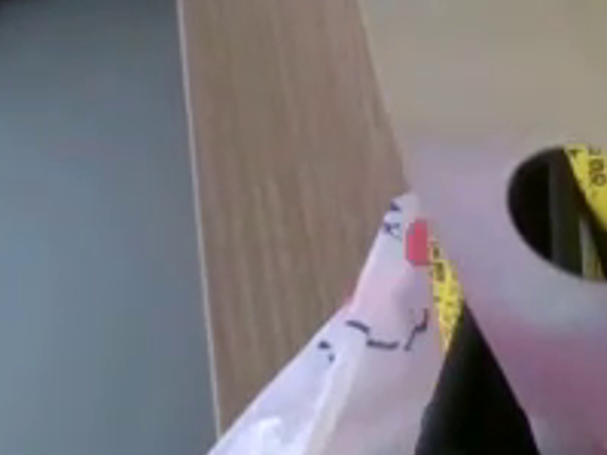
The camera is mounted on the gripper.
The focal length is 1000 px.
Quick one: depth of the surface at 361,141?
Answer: 309 mm
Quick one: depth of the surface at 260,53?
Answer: 337 mm
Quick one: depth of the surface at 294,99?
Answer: 324 mm
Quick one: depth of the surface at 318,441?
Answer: 173 mm
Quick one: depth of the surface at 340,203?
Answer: 300 mm
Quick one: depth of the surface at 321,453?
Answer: 172 mm
